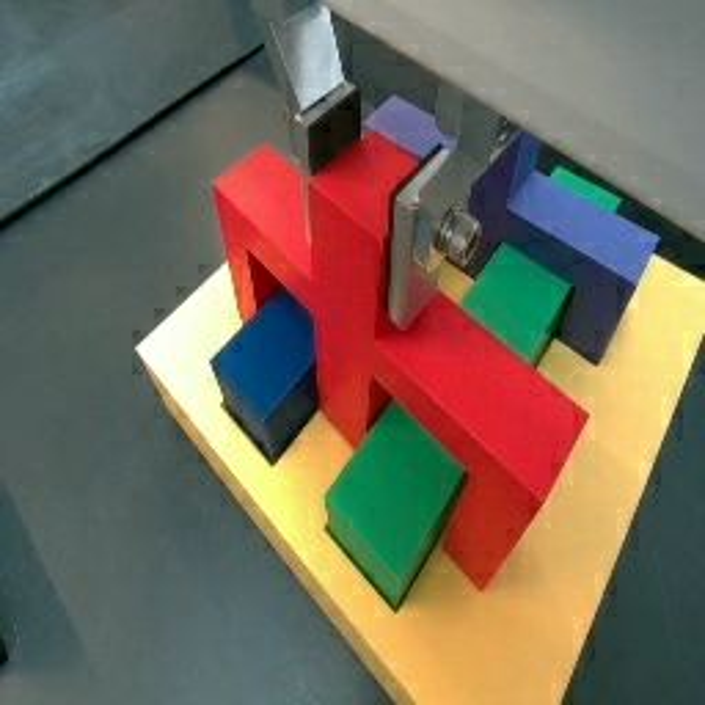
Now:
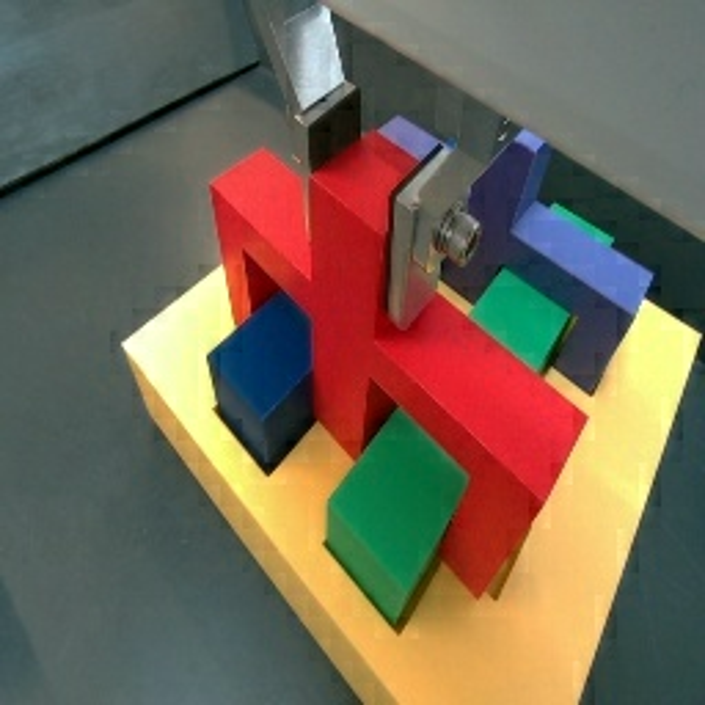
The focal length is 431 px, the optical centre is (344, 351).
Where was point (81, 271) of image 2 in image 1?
[102, 276]
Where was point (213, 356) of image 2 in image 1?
[216, 361]
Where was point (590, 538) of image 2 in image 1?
[591, 512]
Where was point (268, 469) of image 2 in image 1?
[272, 459]
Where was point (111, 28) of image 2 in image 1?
[118, 32]
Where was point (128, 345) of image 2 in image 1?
[140, 350]
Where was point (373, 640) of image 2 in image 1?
[372, 619]
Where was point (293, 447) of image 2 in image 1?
[295, 436]
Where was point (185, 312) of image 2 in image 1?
[194, 313]
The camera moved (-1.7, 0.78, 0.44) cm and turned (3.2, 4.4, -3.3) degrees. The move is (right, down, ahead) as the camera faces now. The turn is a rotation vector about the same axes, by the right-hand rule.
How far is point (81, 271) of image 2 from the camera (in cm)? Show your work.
Match in image 1: (102, 276)
Lens distortion: small, but non-square pixels can throw off triangulation
Estimated depth ≈ 32.3 cm
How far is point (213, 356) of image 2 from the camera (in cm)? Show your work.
Match in image 1: (216, 361)
Lens distortion: small
Without the rotation = (216, 361) rotated by (-3.2, -4.4, 3.3) degrees = (178, 377)
Shift in x = 178 - 213 = -35 px
Pixels from centre = 178 - 344 = -166 px
Depth = (focal length × move right - pixels from centre × move ahead) / shift = (431 × (-1.7) - (-166) × 0.44) / (-35) = (-732.7 - (-73.04)) / (-35) = -659.66 / (-35) = 18.8 cm
